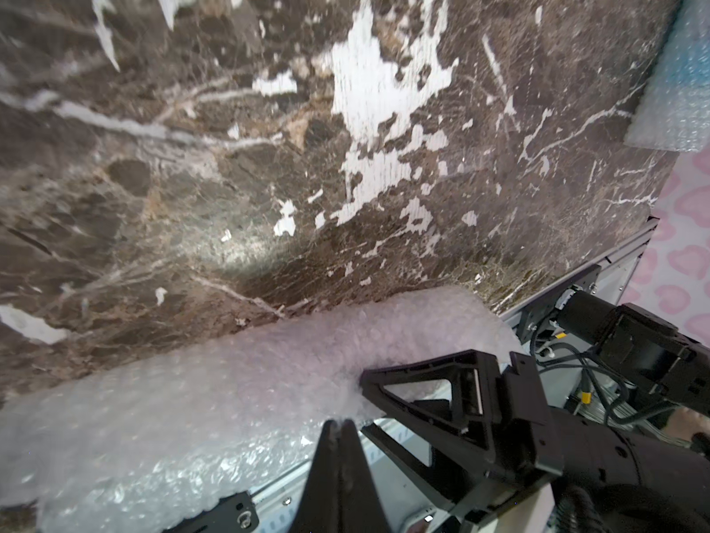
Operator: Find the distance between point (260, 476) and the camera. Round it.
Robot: 7in
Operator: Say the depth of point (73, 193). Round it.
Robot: 5in
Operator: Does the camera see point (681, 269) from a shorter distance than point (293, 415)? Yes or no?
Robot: no
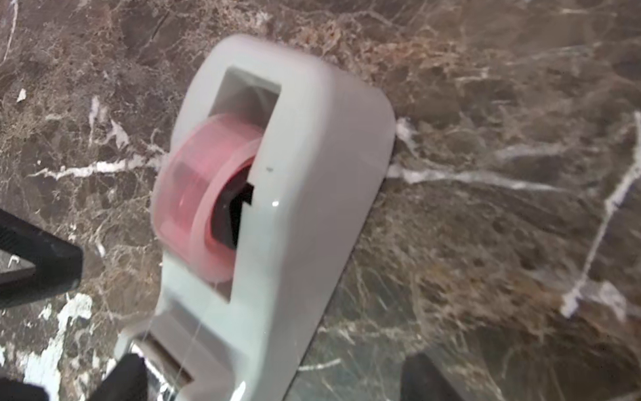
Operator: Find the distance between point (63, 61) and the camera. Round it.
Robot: 10in
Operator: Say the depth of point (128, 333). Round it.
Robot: 6in
